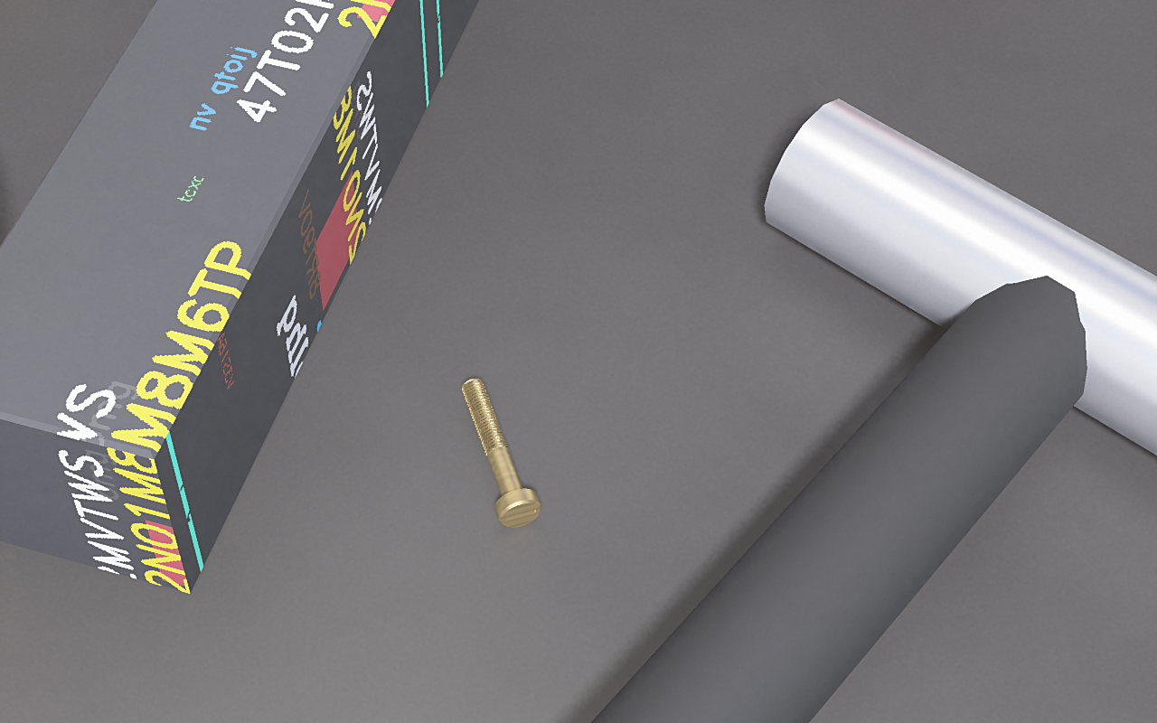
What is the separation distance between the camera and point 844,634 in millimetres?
302

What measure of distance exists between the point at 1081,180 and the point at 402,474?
0.482 feet

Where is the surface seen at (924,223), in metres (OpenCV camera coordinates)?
(0.061, -0.024, 0.349)

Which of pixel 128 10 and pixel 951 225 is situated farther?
pixel 128 10

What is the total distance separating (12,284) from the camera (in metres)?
0.32

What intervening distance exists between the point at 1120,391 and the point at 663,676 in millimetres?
98

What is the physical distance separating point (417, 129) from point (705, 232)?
2.44 inches

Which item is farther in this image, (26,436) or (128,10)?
(128,10)

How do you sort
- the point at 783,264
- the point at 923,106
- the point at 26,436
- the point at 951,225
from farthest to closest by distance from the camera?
the point at 923,106, the point at 783,264, the point at 951,225, the point at 26,436

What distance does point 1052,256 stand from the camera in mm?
341

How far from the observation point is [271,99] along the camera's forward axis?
0.34 m

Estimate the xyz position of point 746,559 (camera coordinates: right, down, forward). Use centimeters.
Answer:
(2.6, 3.1, 31.0)

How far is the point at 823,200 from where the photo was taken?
14.05 inches

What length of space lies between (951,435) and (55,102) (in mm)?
193

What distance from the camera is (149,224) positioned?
32.4cm

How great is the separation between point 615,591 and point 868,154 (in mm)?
92

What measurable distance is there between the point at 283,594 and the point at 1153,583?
0.14 meters

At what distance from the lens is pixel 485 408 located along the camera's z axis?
13.62 inches

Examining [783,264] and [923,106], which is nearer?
[783,264]

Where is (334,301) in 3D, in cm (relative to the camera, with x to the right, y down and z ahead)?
(-4.5, -1.1, 36.7)

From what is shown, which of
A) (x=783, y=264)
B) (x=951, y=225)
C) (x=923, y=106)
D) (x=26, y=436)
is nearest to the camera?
(x=26, y=436)

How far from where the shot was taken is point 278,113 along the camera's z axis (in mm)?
340

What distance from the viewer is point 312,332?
35.8cm
